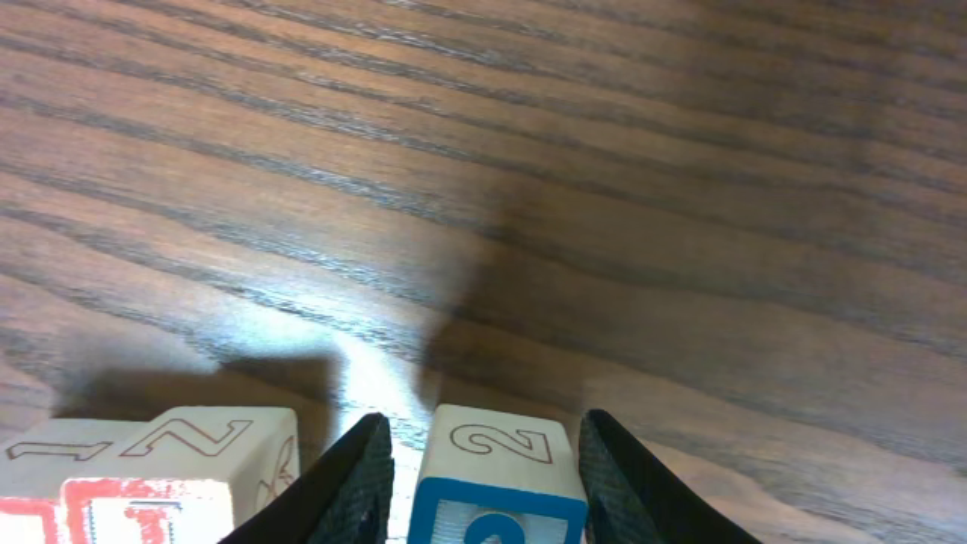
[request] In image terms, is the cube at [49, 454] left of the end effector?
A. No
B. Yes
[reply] B
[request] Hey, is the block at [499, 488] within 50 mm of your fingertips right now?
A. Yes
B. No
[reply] A
